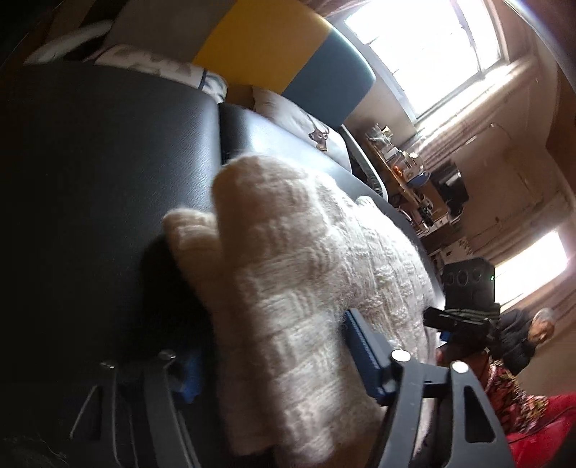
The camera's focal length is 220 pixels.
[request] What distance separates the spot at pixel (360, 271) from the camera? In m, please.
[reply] About 0.12 metres.
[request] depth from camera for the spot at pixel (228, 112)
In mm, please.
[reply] About 282 millimetres from the camera.
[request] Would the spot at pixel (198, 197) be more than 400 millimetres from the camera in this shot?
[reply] no
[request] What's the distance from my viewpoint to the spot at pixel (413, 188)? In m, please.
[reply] Close to 1.79 metres.
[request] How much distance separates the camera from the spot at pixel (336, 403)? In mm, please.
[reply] It's 84 millimetres away.
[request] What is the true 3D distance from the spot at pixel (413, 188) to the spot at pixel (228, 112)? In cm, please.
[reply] ~203 centimetres
